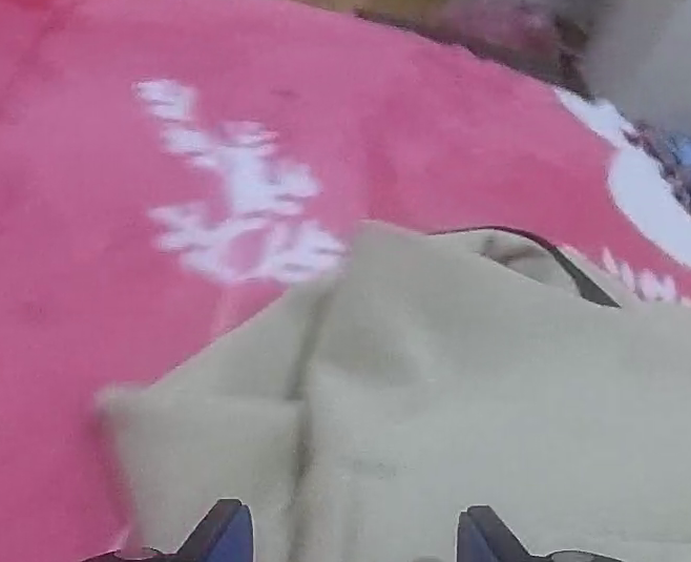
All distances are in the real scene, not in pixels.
[INFO] distance between the spot at pixel column 63, row 442 and the spot at pixel column 291, row 85: 22 centimetres
[INFO] more distant: the spot at pixel column 12, row 236 or the spot at pixel column 291, row 85: the spot at pixel column 291, row 85
[INFO] nearest pick (the spot at pixel column 63, row 442, the spot at pixel column 1, row 177): the spot at pixel column 63, row 442
[INFO] the spot at pixel column 71, row 66 depth: 32 centimetres
